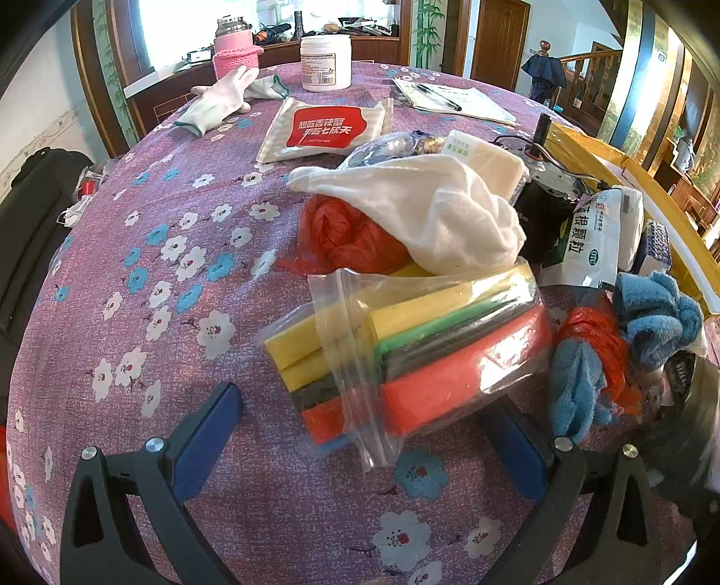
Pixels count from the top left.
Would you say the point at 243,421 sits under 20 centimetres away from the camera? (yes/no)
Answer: yes
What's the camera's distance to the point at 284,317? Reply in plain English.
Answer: Depth: 13.1 centimetres.
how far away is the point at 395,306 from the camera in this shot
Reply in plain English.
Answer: It's roughly 8.5 centimetres from the lens.
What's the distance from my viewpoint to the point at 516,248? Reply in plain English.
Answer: 9.2 centimetres.
